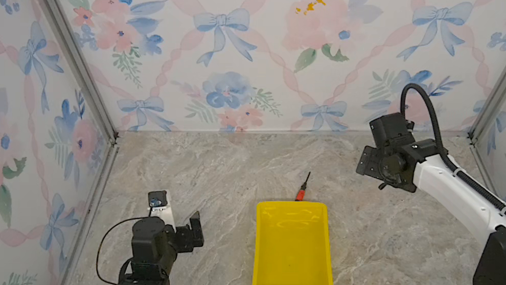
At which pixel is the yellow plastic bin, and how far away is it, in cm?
(292, 258), 95.5 cm
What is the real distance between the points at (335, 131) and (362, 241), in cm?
41.6
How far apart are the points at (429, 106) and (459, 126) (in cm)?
67.2
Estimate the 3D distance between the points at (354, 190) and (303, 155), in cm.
19.6
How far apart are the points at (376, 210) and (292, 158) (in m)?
0.294
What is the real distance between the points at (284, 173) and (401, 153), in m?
0.493
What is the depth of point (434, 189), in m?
0.615
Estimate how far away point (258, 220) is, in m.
0.943
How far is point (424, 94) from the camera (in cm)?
68.5
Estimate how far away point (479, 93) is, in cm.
114.2
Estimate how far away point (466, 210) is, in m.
0.565
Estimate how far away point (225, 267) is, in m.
0.944
